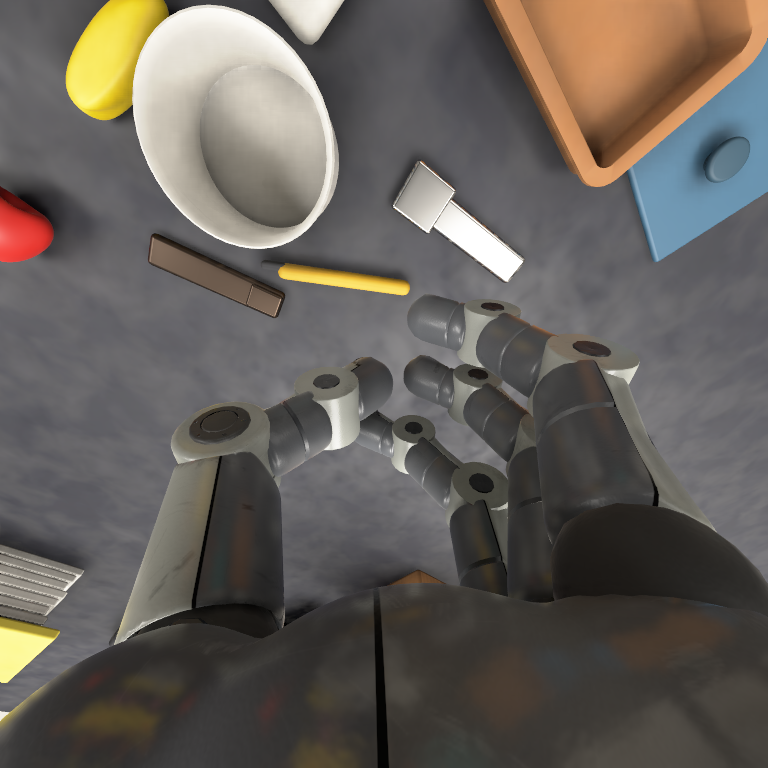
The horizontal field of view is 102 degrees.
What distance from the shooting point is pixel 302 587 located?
574 millimetres

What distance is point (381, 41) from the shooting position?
20.1cm

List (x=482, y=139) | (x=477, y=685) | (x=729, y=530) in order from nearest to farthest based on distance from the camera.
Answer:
(x=477, y=685) < (x=482, y=139) < (x=729, y=530)

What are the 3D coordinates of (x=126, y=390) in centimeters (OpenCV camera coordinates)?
(-27.2, 0.7, 33.1)

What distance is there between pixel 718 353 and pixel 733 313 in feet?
0.156

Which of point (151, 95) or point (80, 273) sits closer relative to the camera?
point (151, 95)

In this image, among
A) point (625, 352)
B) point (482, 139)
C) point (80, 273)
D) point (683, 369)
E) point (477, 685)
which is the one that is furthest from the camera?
point (683, 369)

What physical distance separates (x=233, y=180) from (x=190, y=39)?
0.082 m

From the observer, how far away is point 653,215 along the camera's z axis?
0.260 metres

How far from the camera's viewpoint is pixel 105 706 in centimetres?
3.1

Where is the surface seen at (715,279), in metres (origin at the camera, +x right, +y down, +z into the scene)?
(0.317, -0.100, 0.299)

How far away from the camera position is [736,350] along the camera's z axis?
1.131 ft

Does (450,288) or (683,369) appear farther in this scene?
(683,369)

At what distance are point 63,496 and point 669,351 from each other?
75.9cm

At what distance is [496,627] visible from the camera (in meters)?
0.030

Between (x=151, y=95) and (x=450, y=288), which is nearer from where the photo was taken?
(x=151, y=95)

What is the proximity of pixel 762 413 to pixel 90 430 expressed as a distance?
0.818 m

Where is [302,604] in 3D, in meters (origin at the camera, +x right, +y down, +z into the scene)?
(-0.159, 0.430, 0.610)

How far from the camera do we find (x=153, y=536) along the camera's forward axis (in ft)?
0.237

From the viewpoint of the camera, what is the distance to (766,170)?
0.811 ft

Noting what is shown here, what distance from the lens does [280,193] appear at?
0.241 metres

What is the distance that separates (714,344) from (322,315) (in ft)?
1.376
